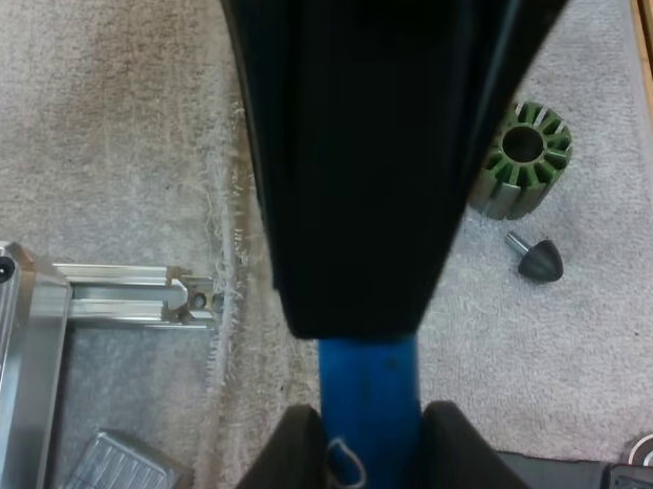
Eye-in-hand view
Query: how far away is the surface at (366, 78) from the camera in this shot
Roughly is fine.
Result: The camera is 6cm from the surface at (366, 78).
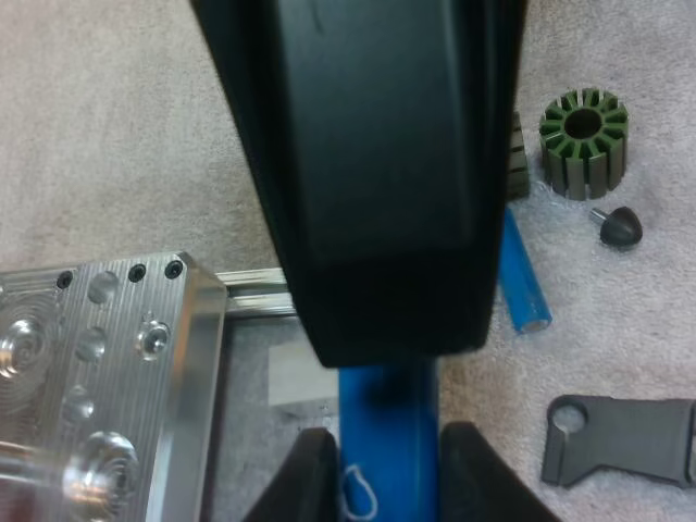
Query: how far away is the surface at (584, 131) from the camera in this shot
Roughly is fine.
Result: The camera is 32cm from the surface at (584, 131).
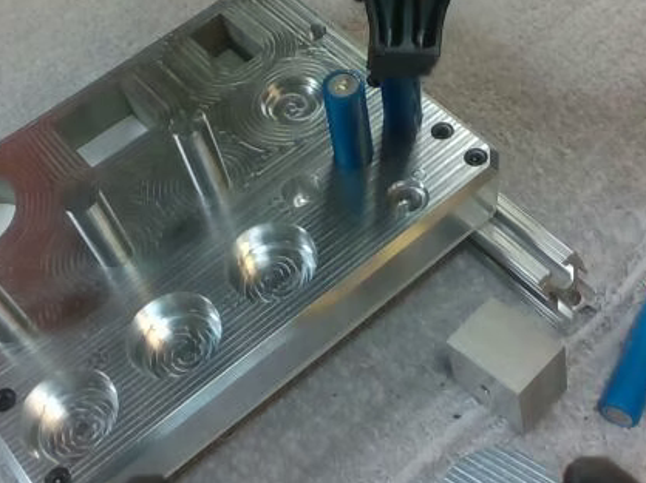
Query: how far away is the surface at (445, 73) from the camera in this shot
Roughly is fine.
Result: The camera is 53cm from the surface at (445, 73).
